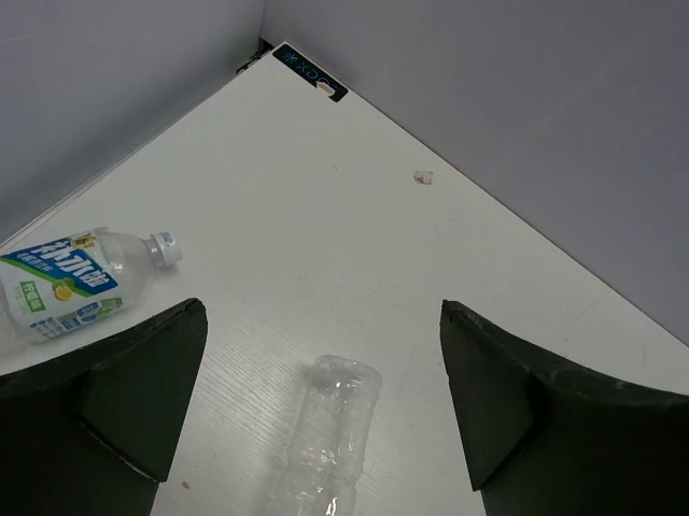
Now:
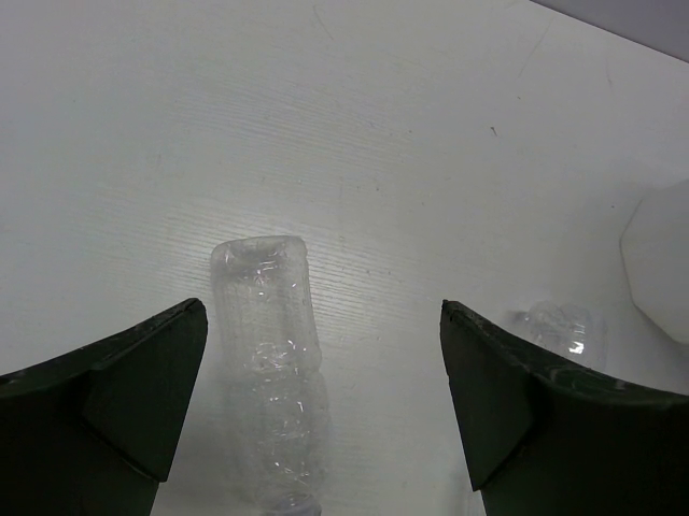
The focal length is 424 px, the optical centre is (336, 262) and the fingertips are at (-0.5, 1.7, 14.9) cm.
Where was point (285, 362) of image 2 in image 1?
[327, 466]
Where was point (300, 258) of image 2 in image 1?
[373, 391]
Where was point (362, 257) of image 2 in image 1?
[410, 411]
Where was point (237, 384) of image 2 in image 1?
[284, 468]
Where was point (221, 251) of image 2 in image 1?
[320, 361]
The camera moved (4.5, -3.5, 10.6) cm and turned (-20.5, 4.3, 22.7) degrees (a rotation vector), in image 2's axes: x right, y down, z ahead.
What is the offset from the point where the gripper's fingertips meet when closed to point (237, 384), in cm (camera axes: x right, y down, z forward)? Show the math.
Match in image 1: (284, 468)
Lens distortion: small
With the camera's turn undone = (284, 468) rotated by (20.5, -4.3, -22.7) degrees = (307, 316)
Shift in x = 307 − 237 = 70 px
Pixels from centre = 307 − 336 = -29 px
Depth = (focal length × move right − pixels from centre × move ahead) / shift = (424 × 4.5 − (-29) × 10.6) / 70 = (1908 − (-307.4)) / 70 = 2215.4 / 70 = 31.6 cm
Right of the camera = (x − centre x) × depth / focal length = (237 − 336) × 31.6 / 424 = -7.4 cm
Down from the camera = (y − centre y) × depth / focal length = (384 − 262) × 31.6 / 424 = 9.1 cm
Offset = (right, down, depth) − fingertips = (-7.4, 9.1, 31.6) − (-0.5, 1.7, 14.9) = (-6.9, 7.4, 16.7) cm
Is that point where the fingertips would close? no
